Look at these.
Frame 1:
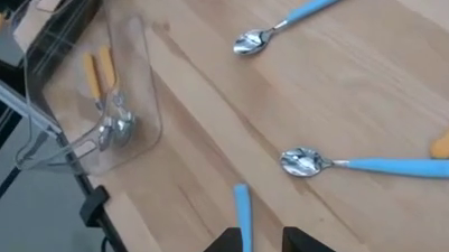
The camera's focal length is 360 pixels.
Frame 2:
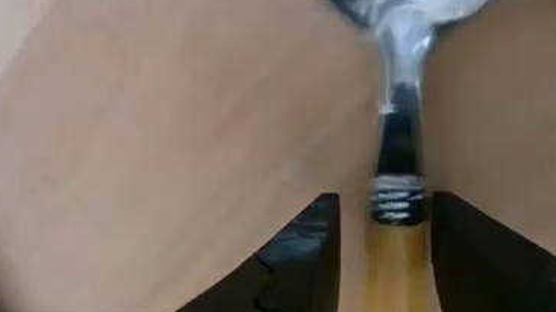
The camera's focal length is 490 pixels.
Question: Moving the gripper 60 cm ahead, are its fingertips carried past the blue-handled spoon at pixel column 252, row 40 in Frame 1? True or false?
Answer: True.

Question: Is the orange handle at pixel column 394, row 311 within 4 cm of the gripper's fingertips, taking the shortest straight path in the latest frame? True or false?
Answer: True.

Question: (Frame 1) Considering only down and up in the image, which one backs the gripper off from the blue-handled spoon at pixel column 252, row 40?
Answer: Down.

